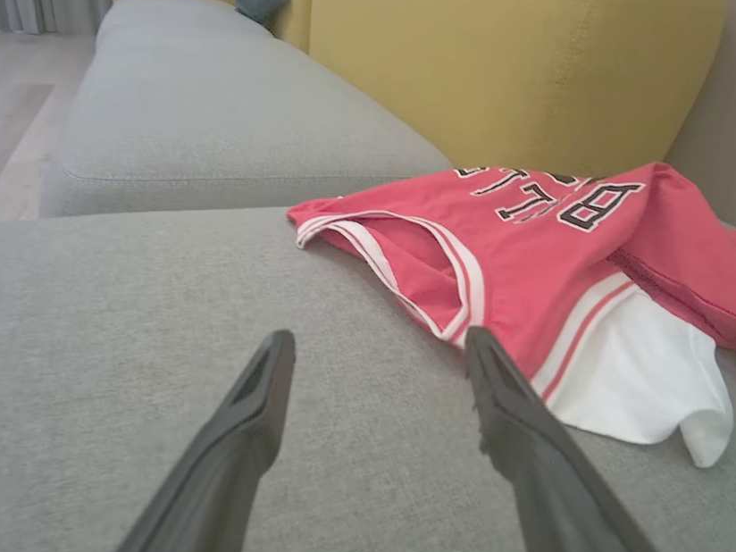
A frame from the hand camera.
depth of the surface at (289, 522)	15.6 cm
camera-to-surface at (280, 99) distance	70.2 cm
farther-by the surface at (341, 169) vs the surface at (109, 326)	36.1 cm
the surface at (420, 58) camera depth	83.8 cm
